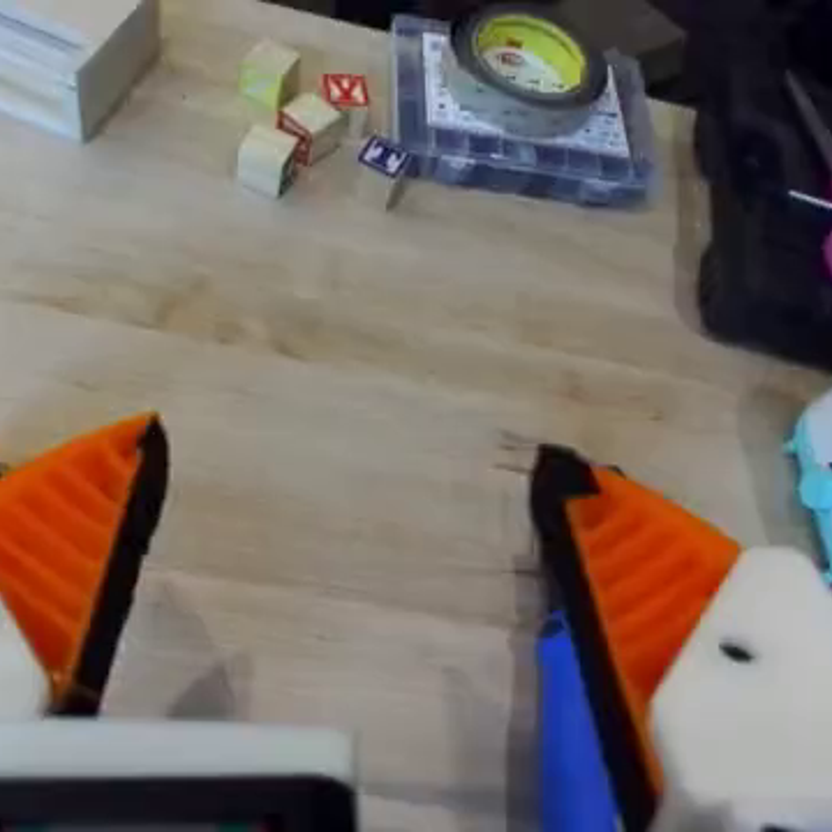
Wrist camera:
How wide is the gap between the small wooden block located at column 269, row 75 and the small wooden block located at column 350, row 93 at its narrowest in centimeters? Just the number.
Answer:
2
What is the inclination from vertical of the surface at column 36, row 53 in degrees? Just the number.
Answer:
28
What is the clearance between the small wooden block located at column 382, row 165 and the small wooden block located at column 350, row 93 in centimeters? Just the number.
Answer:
3
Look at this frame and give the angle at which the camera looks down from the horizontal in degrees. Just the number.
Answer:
57
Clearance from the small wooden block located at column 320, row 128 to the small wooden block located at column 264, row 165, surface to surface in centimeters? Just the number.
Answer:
1
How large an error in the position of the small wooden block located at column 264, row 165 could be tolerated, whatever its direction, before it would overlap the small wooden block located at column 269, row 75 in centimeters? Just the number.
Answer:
5
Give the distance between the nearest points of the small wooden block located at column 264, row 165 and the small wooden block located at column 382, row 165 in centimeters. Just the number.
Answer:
4
